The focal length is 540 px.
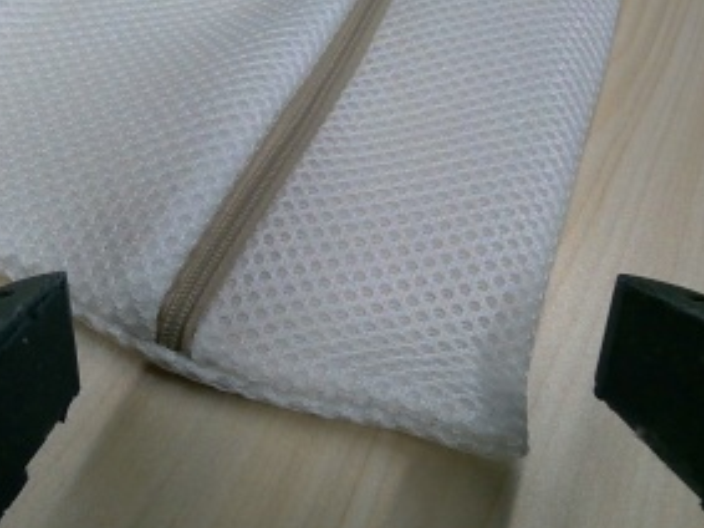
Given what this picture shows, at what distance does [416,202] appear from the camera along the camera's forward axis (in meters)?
0.14

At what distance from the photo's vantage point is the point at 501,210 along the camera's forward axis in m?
0.14

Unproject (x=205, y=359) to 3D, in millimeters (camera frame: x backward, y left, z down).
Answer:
(-111, 31, 20)

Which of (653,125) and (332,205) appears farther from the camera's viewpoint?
(653,125)

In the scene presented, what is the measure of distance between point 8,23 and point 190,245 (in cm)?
10.3

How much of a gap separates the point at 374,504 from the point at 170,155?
0.290 feet

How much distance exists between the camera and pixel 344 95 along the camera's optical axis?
0.500ft

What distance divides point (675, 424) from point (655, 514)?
1.74 inches

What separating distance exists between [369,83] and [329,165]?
3.3 cm

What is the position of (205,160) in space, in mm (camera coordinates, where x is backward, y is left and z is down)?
(-126, 35, -25)

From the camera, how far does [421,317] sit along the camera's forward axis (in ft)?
0.41

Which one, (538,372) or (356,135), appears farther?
(356,135)

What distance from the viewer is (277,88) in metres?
0.14

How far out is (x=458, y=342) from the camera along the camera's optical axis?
0.12 meters

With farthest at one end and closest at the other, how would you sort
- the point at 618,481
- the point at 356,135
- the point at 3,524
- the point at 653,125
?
the point at 653,125
the point at 356,135
the point at 618,481
the point at 3,524

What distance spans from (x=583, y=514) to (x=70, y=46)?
17.1 cm

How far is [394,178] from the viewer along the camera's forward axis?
0.459 ft

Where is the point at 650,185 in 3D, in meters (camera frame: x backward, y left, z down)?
(-0.156, -0.080, -0.021)

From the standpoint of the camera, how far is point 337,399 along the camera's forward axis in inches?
4.43

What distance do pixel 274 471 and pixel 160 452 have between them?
2.3 cm

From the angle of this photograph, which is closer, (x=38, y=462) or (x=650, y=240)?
(x=38, y=462)

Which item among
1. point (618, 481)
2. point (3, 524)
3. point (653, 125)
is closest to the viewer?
point (3, 524)

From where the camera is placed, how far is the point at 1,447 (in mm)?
61
